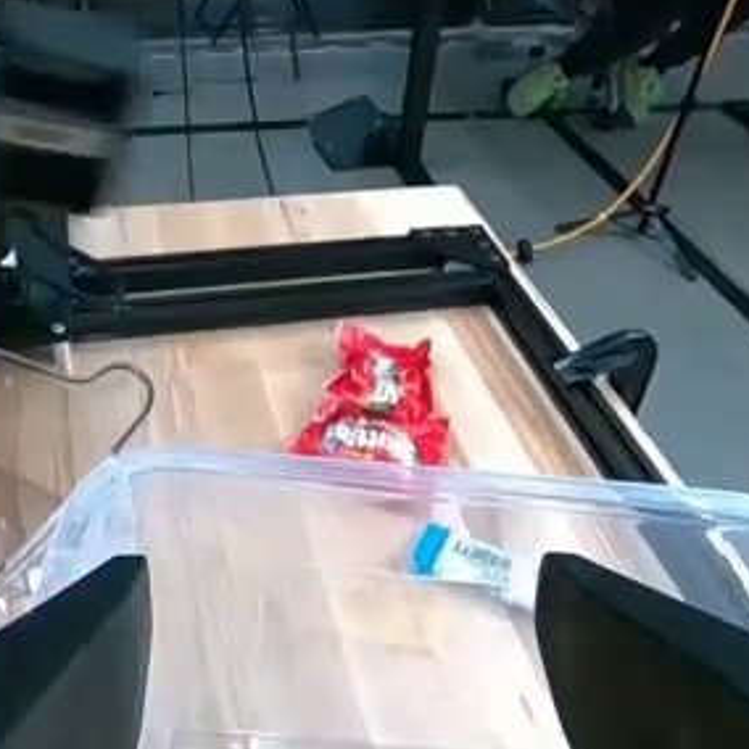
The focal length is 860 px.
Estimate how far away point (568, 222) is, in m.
2.492
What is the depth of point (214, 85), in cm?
319.1
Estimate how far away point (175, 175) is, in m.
2.650
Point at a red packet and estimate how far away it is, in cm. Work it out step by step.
Pixel: (349, 433)
Opposite edges: (306, 425), (445, 440)
Apparent size = √((445 - 306)² + (440 - 425)²) = 140 px
Actual size ≈ 8.4 cm
Distance from the camera = focal length · actual size / apparent size = 860 · 8.4 / 140 = 51.6 cm
